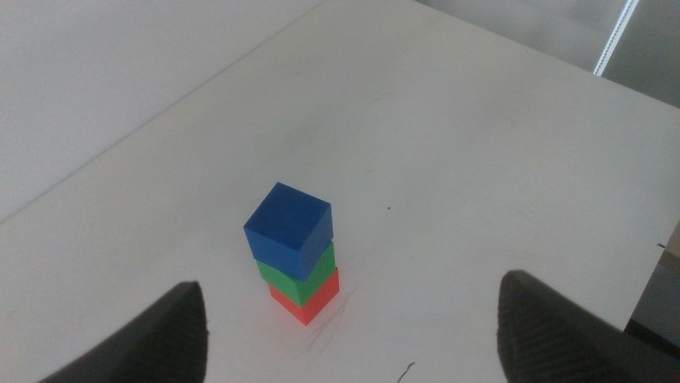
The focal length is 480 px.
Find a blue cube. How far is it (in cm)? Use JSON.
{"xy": [289, 225], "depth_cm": 37.8}
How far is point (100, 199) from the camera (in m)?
0.615
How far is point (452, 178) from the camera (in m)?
0.590
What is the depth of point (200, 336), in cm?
11.1
